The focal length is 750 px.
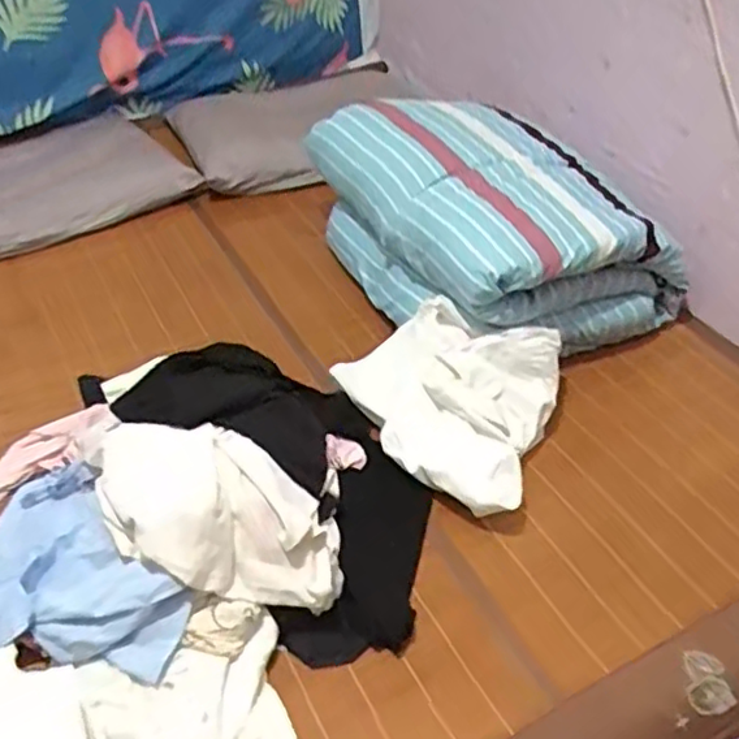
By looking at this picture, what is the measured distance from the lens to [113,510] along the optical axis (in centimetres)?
91.6

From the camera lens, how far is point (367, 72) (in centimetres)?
228.9

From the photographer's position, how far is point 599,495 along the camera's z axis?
3.824 ft

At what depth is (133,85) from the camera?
2019mm

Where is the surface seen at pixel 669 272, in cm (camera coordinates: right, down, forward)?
(54.6, -17.6, 136.7)

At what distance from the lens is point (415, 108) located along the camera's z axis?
64.52 inches

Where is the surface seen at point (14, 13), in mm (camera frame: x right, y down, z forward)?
(-821, -824, 1739)

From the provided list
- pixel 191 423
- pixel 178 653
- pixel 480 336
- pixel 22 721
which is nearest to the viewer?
pixel 22 721

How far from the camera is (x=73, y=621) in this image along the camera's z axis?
918 mm

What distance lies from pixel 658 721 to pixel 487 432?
0.445m

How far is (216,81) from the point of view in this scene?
210.6 centimetres

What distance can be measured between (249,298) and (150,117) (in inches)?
32.77

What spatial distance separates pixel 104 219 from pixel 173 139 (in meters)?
0.342

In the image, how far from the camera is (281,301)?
166.8 centimetres

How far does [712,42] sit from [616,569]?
0.959 m

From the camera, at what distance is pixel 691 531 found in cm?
111.6

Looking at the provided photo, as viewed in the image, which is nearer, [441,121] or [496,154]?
[496,154]

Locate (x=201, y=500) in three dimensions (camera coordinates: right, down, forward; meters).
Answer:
(-0.206, 0.160, 0.917)

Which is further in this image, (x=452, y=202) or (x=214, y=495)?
(x=452, y=202)

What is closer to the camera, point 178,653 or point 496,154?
point 178,653

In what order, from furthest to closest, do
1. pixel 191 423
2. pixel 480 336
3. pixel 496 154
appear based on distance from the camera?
pixel 496 154 → pixel 480 336 → pixel 191 423

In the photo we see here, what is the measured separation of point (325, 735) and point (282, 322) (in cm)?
94.7

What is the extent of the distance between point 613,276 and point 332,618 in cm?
76.7
